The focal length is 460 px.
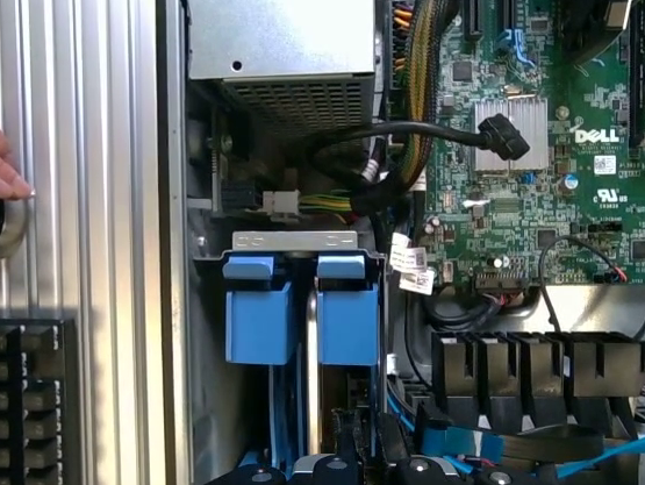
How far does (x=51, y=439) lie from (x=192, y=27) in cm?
29.3

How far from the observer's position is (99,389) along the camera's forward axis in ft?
1.105

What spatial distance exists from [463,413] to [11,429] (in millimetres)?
292

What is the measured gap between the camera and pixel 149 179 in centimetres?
33.5

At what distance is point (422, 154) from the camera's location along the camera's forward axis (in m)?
0.221

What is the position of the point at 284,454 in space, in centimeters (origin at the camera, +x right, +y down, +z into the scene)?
(-1.6, 8.8, 18.7)

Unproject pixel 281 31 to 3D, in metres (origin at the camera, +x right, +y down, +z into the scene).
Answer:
(-0.013, -0.070, 0.153)

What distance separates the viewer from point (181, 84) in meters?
0.154

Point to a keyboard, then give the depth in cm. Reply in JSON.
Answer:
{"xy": [12, 425], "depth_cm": 30.3}

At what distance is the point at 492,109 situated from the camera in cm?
28.3

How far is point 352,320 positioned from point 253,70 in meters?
0.091

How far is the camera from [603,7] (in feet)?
0.727

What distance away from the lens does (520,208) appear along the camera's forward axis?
28.8 centimetres

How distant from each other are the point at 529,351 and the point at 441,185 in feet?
0.394

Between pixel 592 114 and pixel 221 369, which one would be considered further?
pixel 592 114

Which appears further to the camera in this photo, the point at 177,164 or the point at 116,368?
the point at 116,368

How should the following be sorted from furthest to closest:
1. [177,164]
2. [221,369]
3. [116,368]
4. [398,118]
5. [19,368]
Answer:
[116,368], [19,368], [398,118], [221,369], [177,164]

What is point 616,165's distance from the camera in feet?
0.929

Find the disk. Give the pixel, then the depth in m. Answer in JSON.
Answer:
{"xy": [345, 312], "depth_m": 0.161}
